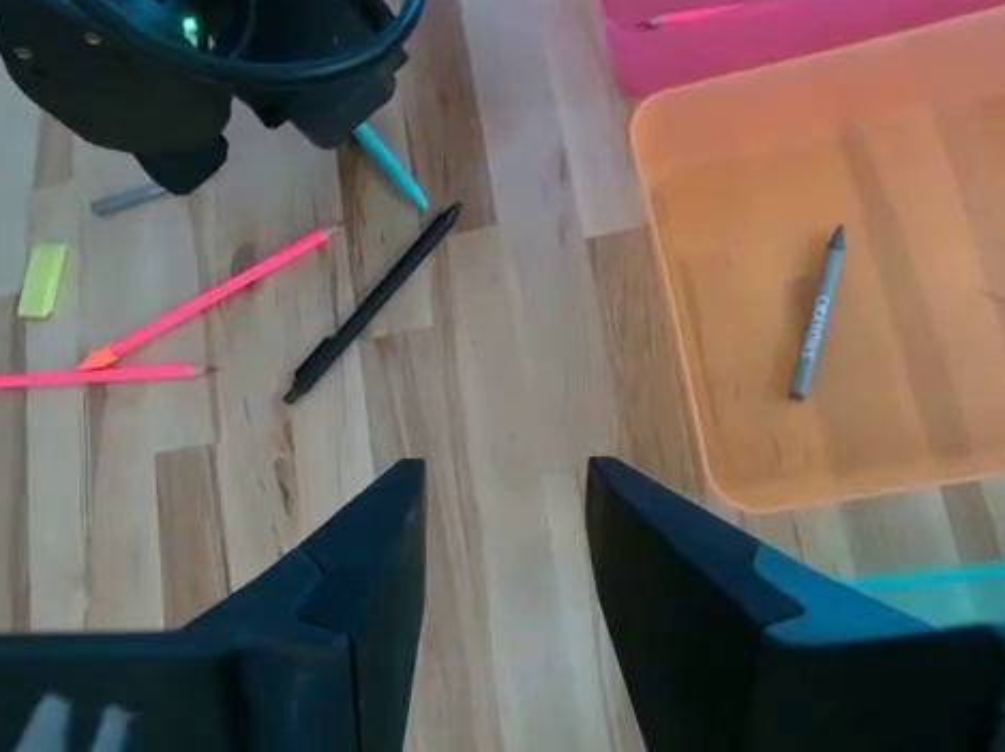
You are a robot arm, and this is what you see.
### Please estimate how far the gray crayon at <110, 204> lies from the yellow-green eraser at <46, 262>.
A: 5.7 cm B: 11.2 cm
A

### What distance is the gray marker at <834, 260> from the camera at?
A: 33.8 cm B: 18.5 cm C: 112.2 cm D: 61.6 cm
A

